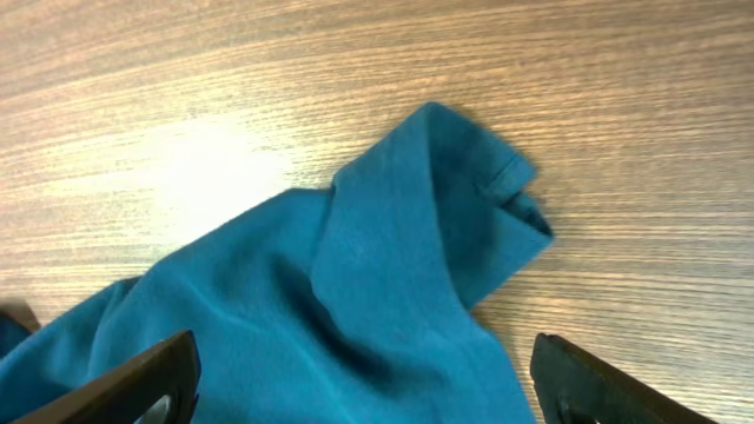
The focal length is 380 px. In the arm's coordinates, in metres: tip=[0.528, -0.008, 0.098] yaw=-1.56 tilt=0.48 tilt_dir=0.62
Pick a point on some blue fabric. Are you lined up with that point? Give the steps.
Blue fabric: at (323, 293)
Spot straight below the gripper: (421, 286)
Gap right in the image ≈ -0.052 m
Gap up in the image ≈ -0.011 m
Image right, in the arm's axes = (cos(yaw), sin(yaw)) = (cos(-1.56), sin(-1.56)) = (0.011, -1.000)
Image up, in the arm's axes = (-sin(yaw), cos(yaw)) = (1.000, 0.011)
Move = gap right * image right + gap up * image up = -0.052 * (0.011, -1.000) + (-0.011) * (1.000, 0.011) = (-0.012, 0.052) m
Target = tip + move = (0.528, -0.008) + (-0.012, 0.052) = (0.516, 0.044) m
Length of the move = sqrt((-0.012)^2 + 0.052^2) = 0.053 m
Lined up (within 0.02 m)? 0.053 >= 0.02, so no
